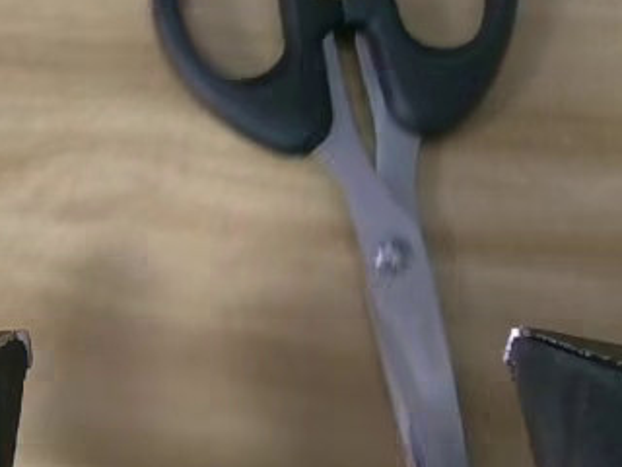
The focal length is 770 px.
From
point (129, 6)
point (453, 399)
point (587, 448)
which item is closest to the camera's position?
point (587, 448)

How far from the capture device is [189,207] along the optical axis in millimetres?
135

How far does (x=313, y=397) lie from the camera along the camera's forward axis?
0.410 feet

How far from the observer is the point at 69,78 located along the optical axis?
142 millimetres

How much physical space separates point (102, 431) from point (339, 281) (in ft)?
0.15

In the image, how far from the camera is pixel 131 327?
0.13 metres

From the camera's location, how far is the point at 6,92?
14.1 cm

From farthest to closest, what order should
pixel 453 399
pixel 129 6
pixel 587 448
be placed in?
1. pixel 129 6
2. pixel 453 399
3. pixel 587 448

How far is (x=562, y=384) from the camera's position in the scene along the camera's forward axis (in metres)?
0.09

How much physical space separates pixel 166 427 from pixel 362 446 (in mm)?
32

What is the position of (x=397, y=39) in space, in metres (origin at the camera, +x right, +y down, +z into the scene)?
(0.015, -0.034, 0.141)

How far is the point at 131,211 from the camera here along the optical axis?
5.29 inches

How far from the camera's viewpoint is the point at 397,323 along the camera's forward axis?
0.13 m

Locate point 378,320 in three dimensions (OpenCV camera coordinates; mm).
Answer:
(11, 14, 128)

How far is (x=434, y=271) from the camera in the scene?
13.4 centimetres

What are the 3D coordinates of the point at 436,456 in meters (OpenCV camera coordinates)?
(0.019, 0.035, 0.120)

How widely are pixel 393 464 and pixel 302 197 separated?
48 millimetres

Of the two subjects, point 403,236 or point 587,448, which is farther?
point 403,236

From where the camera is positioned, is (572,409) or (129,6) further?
(129,6)

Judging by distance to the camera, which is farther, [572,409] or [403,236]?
[403,236]

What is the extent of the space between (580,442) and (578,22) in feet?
0.30

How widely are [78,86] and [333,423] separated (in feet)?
0.25

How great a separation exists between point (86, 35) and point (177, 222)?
0.04 meters
